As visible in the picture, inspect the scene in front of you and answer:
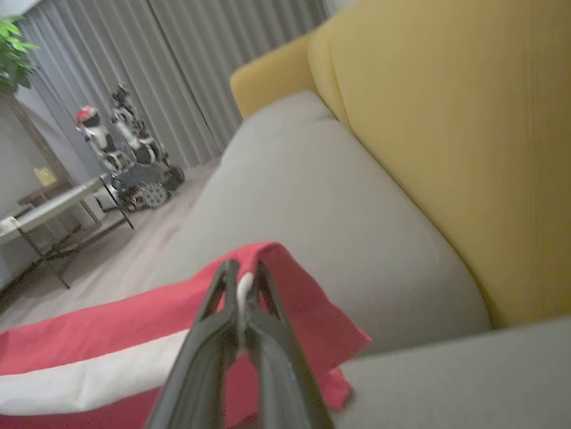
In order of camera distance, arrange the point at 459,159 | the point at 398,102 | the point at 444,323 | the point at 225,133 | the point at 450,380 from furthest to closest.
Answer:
the point at 225,133
the point at 398,102
the point at 444,323
the point at 459,159
the point at 450,380

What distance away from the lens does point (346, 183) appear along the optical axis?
753mm

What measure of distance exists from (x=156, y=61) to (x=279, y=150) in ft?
8.960

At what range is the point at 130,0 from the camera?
10.032ft

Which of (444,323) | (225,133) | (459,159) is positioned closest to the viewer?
(459,159)

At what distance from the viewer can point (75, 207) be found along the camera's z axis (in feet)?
9.727

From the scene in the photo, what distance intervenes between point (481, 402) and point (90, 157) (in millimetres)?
4151

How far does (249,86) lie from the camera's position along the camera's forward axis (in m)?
2.556

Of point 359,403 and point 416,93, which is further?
point 416,93

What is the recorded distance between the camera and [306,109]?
5.931ft

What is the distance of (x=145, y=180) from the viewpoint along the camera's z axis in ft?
9.188

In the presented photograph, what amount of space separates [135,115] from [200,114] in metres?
0.876

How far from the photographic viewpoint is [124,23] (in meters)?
3.128

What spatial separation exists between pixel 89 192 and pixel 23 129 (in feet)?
5.364

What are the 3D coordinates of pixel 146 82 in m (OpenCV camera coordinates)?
(-1.413, -1.344, 3.330)

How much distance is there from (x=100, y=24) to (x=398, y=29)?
3.633 meters

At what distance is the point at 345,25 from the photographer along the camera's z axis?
39.02 inches

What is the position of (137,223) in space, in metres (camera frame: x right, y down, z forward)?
(-1.166, 0.067, 2.492)

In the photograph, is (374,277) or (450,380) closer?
(450,380)

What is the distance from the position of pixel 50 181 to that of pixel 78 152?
107.8 cm

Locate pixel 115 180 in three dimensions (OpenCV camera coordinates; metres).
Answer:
(-1.519, -0.311, 2.835)

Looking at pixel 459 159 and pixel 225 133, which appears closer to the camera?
pixel 459 159

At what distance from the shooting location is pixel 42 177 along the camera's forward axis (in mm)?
2596
